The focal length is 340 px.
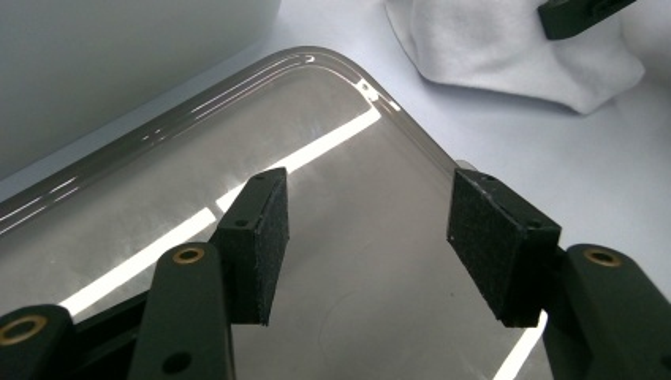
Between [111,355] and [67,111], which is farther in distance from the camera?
[67,111]

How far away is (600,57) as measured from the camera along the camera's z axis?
193mm

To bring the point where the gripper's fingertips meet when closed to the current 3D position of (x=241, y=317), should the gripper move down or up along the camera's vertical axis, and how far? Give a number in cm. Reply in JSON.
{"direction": "down", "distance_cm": 2.1}

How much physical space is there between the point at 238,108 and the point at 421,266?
0.11m

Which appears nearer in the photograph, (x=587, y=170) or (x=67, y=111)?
(x=67, y=111)

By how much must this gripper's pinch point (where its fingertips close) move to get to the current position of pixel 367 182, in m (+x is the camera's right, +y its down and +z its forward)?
(0.005, -0.010, 0.043)

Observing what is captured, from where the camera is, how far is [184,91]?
152mm

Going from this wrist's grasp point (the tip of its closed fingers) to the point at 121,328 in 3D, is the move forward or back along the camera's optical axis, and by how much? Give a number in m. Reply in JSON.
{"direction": "back", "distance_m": 0.046}

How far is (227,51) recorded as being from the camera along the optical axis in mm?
157

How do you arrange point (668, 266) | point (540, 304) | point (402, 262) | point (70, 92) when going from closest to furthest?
point (540, 304) → point (70, 92) → point (402, 262) → point (668, 266)

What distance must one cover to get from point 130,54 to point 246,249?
0.295 ft

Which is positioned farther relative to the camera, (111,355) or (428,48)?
(428,48)

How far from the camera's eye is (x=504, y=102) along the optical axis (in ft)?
0.64

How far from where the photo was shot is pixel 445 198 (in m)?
0.16

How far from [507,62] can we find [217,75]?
0.15m

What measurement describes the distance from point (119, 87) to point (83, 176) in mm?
36

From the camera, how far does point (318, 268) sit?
0.446ft

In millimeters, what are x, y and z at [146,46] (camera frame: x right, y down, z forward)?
(-65, -50, 119)

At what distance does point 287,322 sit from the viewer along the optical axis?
0.13 metres

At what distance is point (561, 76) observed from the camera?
18.8 centimetres

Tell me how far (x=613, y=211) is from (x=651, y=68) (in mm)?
132

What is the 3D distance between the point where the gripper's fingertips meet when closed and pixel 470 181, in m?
0.04

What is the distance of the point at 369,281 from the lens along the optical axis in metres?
0.14

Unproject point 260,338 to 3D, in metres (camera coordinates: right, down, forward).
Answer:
(-0.026, 0.053, 0.122)

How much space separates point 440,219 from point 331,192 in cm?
5.2

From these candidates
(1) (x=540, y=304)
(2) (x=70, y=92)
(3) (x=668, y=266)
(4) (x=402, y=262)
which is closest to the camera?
(1) (x=540, y=304)

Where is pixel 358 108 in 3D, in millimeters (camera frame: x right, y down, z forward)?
(12, -40, 169)
